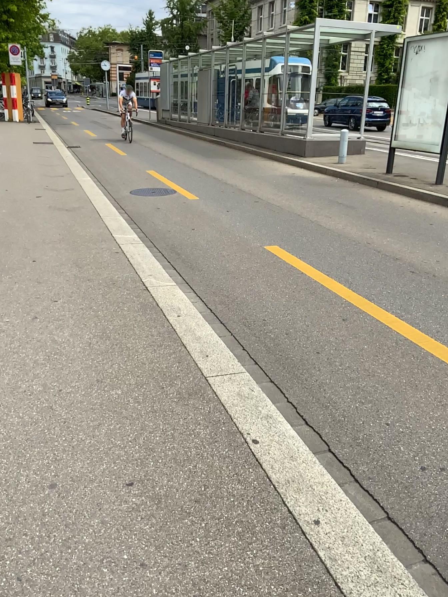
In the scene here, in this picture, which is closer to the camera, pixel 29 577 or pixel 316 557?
pixel 29 577

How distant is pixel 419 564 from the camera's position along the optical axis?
184 centimetres

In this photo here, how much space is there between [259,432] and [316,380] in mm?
755

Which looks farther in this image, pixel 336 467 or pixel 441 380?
pixel 441 380

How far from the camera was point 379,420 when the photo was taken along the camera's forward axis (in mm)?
2645

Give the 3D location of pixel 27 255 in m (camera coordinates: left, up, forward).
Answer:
(1.72, 0.37, 4.65)

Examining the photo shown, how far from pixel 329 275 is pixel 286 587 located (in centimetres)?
340

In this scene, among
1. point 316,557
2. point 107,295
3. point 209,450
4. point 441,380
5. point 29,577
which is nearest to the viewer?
point 29,577

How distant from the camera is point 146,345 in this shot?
3.15 m

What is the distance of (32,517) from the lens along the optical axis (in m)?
1.84

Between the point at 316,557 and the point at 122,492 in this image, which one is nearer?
the point at 316,557

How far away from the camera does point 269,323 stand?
149 inches

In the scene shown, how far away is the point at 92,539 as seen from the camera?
5.75 feet

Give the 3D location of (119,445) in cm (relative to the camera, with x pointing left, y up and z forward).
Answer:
(44, -62, 223)

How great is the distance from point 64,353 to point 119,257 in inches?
75.6

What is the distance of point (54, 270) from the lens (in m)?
4.34

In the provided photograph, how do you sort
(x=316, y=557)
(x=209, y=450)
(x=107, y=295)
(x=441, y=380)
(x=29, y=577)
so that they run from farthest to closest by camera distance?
(x=107, y=295), (x=441, y=380), (x=209, y=450), (x=316, y=557), (x=29, y=577)

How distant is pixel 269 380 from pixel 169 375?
59cm

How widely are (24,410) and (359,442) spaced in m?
1.56

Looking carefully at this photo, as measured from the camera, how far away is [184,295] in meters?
4.11

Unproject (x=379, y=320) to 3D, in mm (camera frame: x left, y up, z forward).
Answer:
(-1119, -159, 3811)

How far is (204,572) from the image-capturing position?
5.42ft

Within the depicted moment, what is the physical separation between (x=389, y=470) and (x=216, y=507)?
2.73 ft
